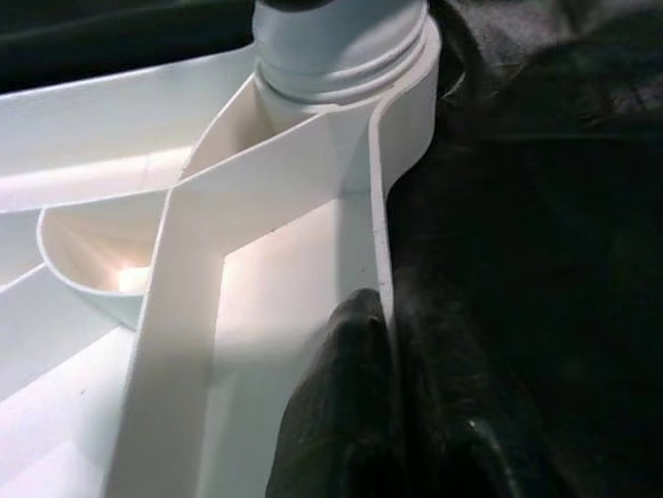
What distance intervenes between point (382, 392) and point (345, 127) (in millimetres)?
92

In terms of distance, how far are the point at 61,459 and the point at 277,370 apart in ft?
0.235

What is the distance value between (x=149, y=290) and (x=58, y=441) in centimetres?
5.9

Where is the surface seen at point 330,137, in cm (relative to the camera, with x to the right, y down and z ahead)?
(0.0, -3.3, 13.8)

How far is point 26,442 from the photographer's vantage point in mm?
144

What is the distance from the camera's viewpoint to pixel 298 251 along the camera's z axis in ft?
0.490

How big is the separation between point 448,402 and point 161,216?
0.116 m

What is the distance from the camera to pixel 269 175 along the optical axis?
5.61 inches

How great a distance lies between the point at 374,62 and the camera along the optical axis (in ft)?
0.416

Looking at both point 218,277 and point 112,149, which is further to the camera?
point 112,149

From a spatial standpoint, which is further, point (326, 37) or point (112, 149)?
point (112, 149)

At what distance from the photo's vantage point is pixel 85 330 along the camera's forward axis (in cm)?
15.5

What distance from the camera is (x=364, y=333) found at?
0.236 ft

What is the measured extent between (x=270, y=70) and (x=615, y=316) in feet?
0.368

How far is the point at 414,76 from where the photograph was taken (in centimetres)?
13.4

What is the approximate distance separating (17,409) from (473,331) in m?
0.151

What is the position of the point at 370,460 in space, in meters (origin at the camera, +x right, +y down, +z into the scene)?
(0.005, 0.026, 0.057)

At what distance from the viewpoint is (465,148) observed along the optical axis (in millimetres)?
150

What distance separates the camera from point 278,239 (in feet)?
0.509

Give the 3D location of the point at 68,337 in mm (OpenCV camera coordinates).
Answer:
(-86, 29, 154)

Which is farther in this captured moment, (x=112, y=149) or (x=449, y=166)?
(x=112, y=149)
